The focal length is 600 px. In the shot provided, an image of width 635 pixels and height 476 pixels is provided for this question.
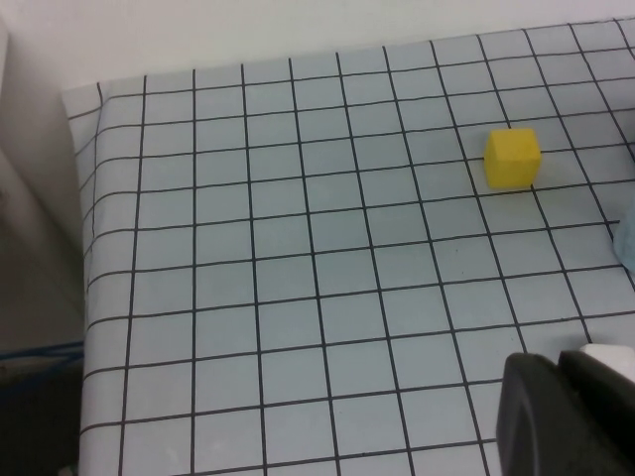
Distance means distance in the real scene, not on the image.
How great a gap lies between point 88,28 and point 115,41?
2.8cm

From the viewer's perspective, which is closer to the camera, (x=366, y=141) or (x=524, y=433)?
(x=524, y=433)

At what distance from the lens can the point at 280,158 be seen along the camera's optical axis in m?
0.601

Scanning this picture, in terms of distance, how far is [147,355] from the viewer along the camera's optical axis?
48.3 cm

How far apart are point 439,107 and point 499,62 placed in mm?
99

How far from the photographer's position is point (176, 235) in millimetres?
551

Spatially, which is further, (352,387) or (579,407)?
(352,387)

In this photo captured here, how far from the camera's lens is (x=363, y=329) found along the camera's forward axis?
1.609ft

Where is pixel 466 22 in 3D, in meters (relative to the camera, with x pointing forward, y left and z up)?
(0.672, -0.161, 0.246)

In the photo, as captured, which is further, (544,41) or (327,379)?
(544,41)

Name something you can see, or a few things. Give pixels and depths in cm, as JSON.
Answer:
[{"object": "yellow cube", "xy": [513, 157], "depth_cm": 54.3}]

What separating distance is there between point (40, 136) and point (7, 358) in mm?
734

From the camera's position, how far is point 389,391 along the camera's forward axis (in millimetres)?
461

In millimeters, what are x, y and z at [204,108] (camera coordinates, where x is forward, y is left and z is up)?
(645, 124, 145)

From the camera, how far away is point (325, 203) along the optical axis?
1.855 ft

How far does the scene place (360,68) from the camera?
2.201ft

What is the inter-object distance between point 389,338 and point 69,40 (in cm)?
43.7

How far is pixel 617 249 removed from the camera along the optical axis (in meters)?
0.520
